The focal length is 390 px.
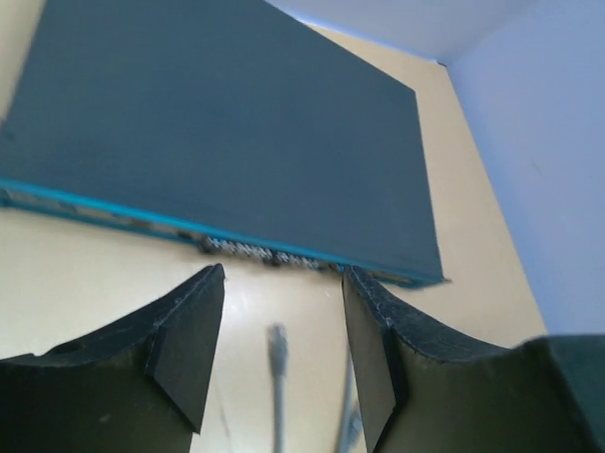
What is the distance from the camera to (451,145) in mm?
681

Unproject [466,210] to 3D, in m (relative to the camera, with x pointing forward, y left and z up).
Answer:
(0.638, -0.266, 0.026)

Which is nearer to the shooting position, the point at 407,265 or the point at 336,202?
the point at 336,202

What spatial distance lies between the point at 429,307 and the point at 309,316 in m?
0.194

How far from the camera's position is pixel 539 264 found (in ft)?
2.241

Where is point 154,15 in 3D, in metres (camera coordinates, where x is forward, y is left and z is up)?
(0.340, 0.129, 0.185)

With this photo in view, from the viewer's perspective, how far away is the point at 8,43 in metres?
0.303

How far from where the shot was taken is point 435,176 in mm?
615

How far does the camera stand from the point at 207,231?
0.306 m

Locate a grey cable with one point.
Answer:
(275, 348)

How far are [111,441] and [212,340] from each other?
62 millimetres

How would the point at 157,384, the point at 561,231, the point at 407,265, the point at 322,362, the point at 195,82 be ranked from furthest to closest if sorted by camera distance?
the point at 561,231, the point at 407,265, the point at 322,362, the point at 195,82, the point at 157,384

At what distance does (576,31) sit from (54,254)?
77.4cm

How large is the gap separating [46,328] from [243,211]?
0.164 m

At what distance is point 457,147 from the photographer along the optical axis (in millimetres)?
692

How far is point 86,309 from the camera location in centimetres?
27.7

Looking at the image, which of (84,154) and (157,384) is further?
(84,154)

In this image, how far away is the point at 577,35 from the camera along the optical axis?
619 millimetres
